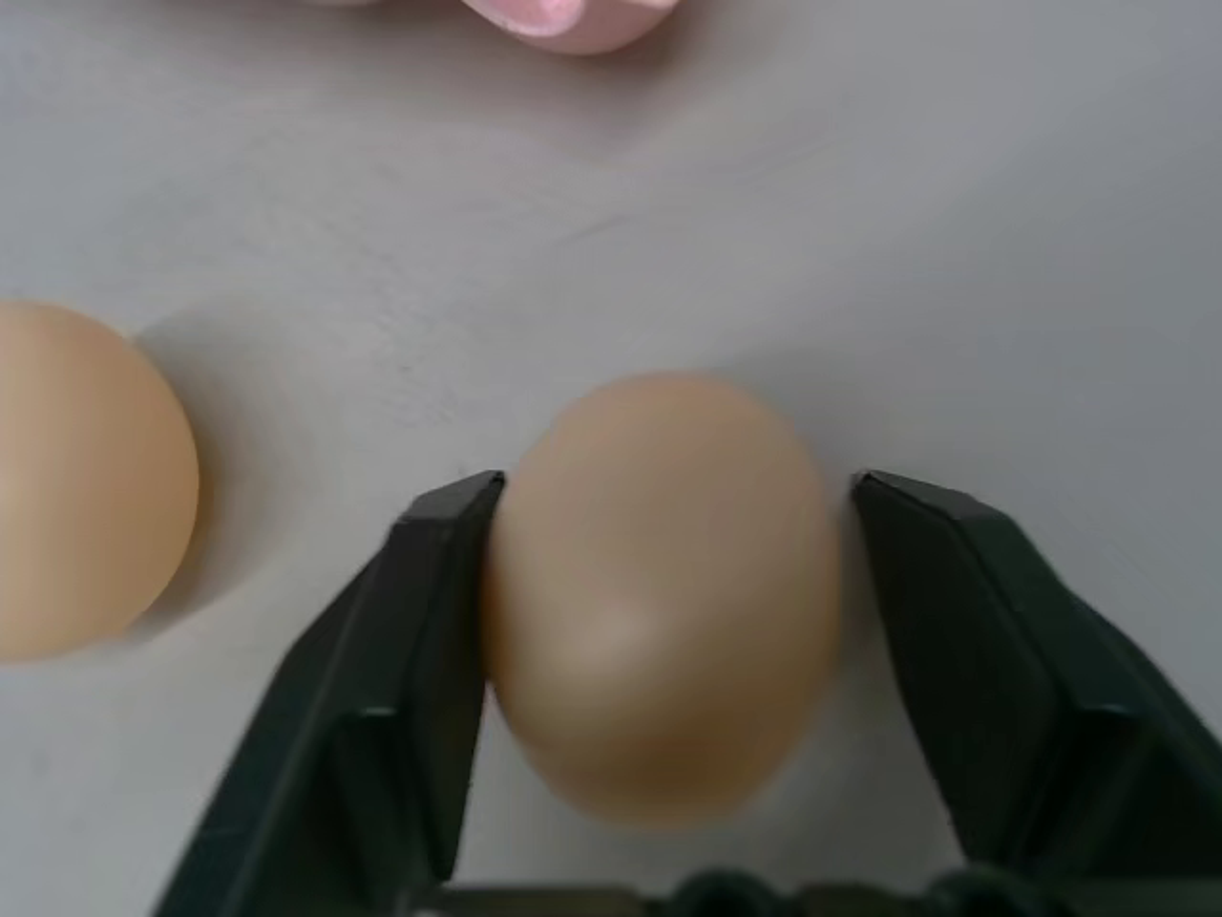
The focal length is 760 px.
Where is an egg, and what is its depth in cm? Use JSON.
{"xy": [659, 610], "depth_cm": 7.1}
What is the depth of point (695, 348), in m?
0.11
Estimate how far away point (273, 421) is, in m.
0.12
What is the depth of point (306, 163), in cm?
12.9
